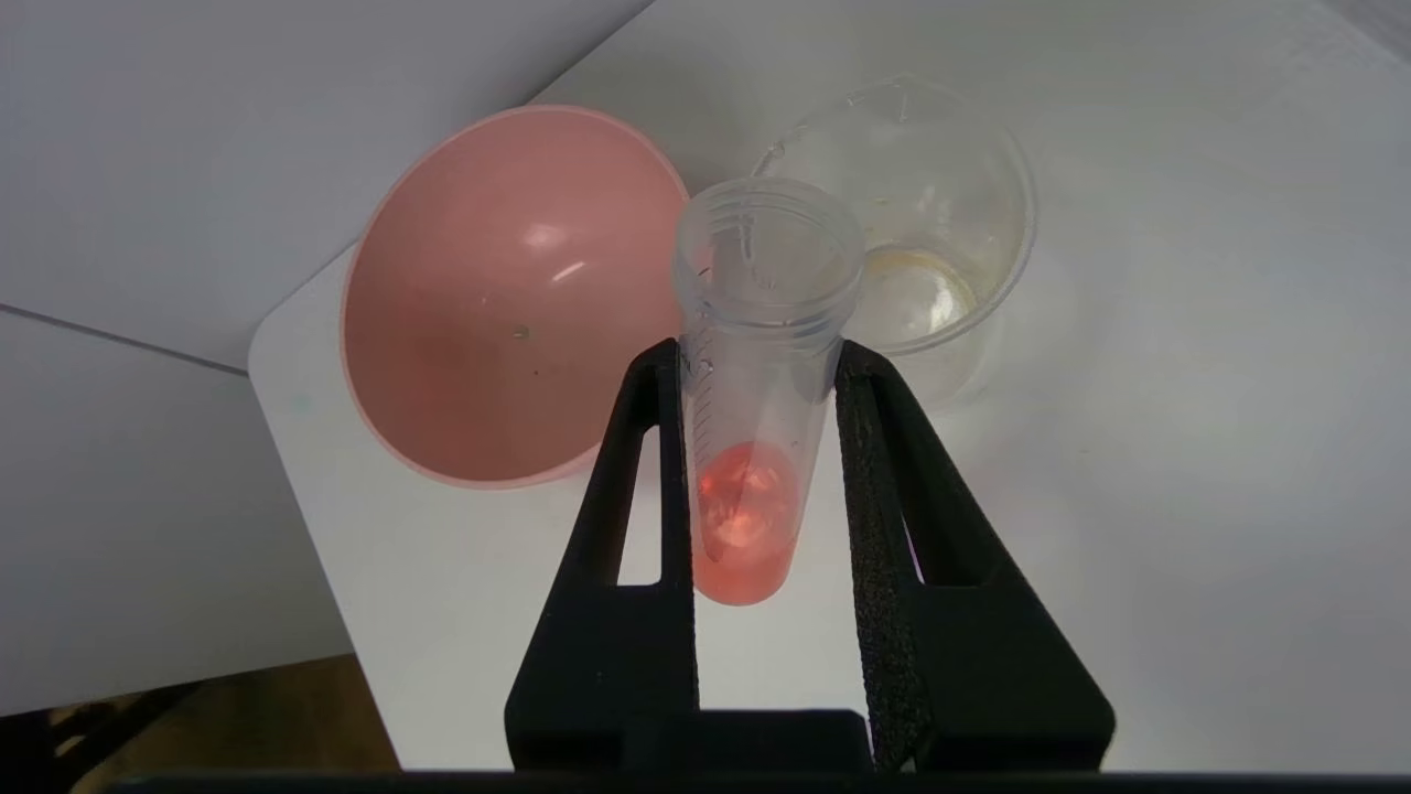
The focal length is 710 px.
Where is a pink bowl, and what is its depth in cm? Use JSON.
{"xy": [507, 299], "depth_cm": 33.3}
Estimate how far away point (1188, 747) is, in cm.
23.8
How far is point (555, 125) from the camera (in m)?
0.280
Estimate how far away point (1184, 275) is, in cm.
26.8
